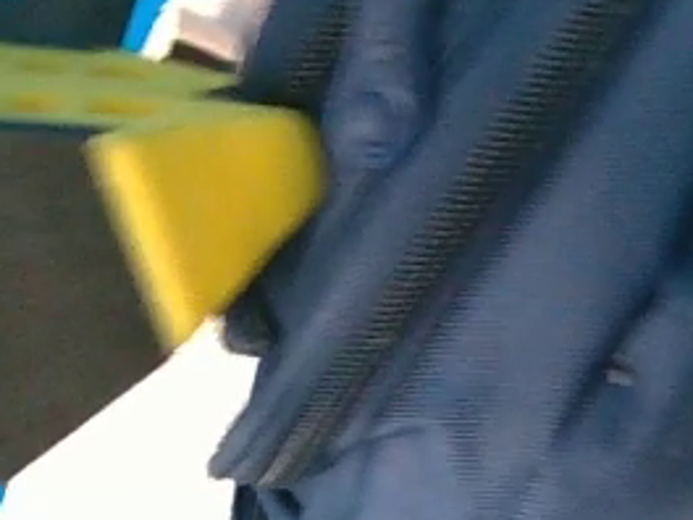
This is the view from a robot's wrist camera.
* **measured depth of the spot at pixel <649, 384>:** 15.0cm
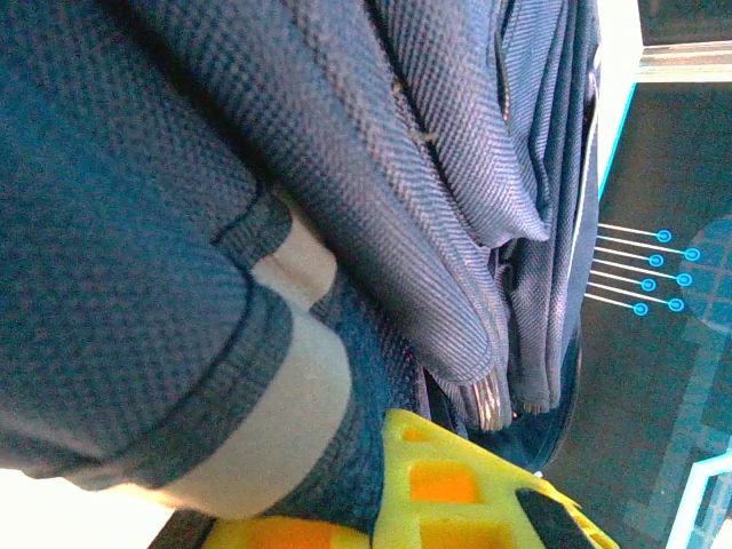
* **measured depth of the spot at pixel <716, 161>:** 61.4cm
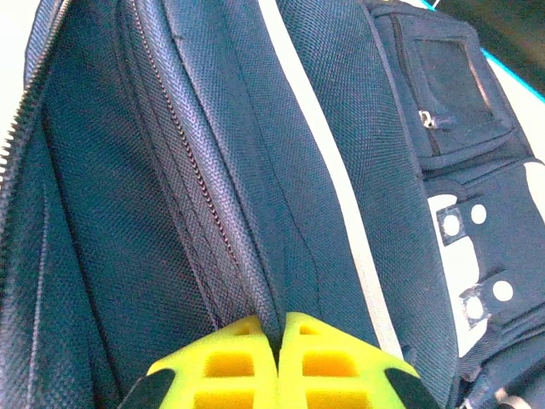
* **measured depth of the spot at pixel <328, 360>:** 7.1cm
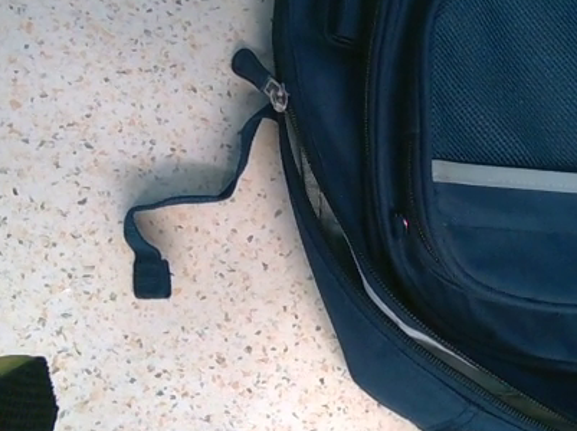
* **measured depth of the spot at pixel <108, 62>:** 26.3cm
